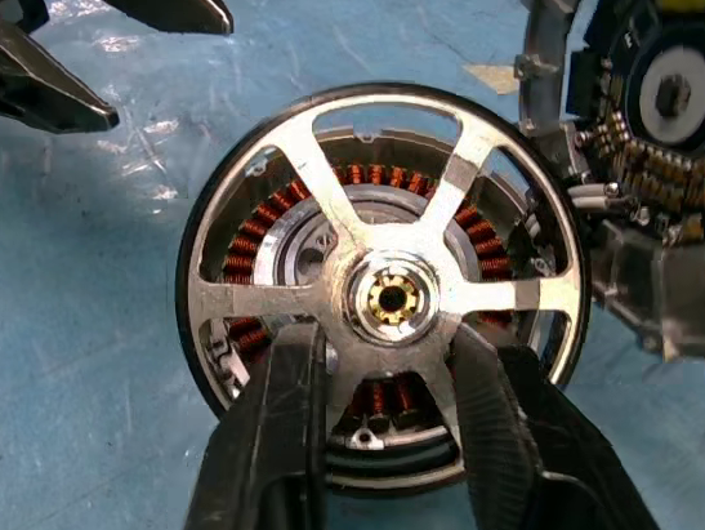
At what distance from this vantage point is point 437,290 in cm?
9.8

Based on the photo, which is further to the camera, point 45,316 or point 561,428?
point 45,316

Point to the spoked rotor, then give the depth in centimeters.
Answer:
(387,293), 9.7 centimeters

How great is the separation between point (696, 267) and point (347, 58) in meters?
0.193

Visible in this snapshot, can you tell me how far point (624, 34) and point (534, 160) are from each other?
3.0 centimetres

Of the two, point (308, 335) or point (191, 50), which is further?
point (191, 50)

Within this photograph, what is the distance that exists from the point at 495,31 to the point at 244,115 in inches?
5.16

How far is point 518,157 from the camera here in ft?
0.343

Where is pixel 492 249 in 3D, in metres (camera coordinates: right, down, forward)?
(0.033, -0.003, 0.120)

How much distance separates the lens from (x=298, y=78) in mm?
237

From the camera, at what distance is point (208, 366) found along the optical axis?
100 millimetres

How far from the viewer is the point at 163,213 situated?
19.2cm

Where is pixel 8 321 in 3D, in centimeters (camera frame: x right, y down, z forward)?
(-11.7, 1.9, 16.6)

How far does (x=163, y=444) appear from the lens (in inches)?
5.62

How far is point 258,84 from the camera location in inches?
9.25

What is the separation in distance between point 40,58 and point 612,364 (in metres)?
0.169

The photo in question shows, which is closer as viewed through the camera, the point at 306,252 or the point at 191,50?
the point at 306,252

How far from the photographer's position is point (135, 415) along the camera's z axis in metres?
0.147
